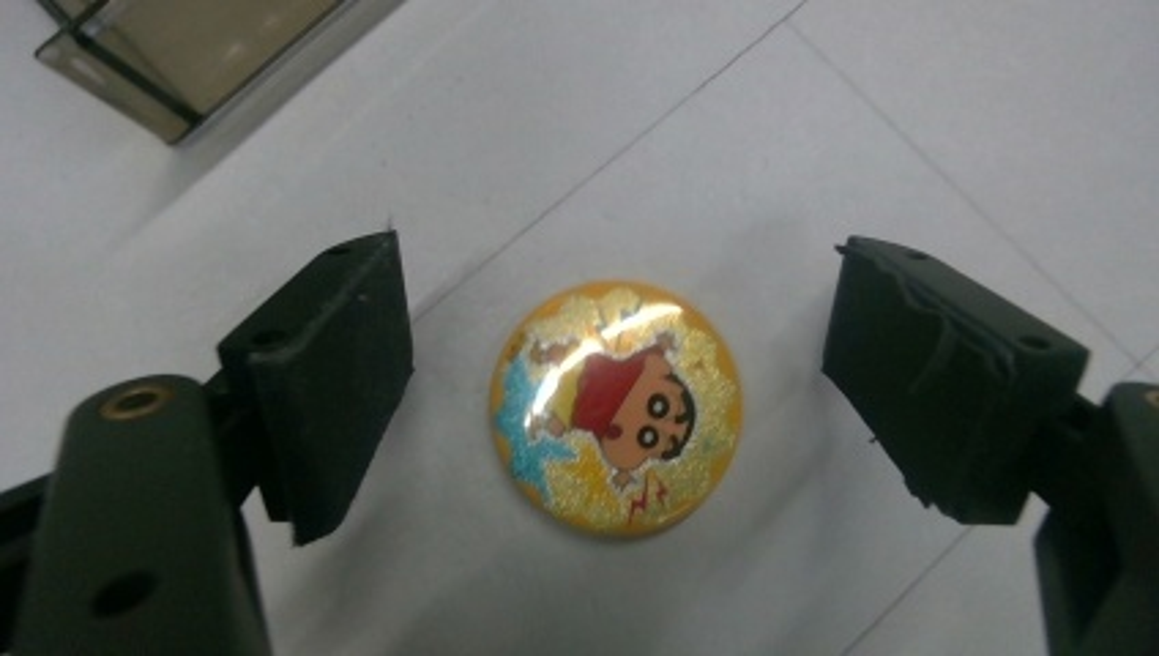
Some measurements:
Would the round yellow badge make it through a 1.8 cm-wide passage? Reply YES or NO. NO
